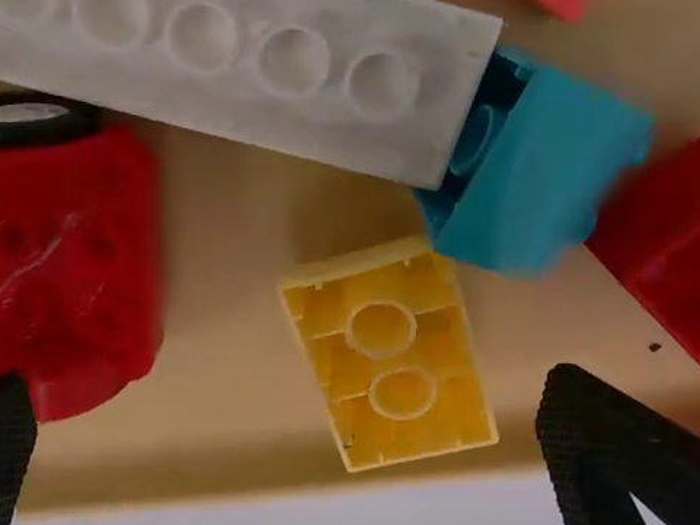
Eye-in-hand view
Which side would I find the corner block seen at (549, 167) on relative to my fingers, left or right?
right
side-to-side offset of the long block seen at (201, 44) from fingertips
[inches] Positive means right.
-0.6
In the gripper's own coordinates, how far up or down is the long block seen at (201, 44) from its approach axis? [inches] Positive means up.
2.1
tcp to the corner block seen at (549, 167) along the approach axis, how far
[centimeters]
1.0
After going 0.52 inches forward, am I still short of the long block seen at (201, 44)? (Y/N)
Y.
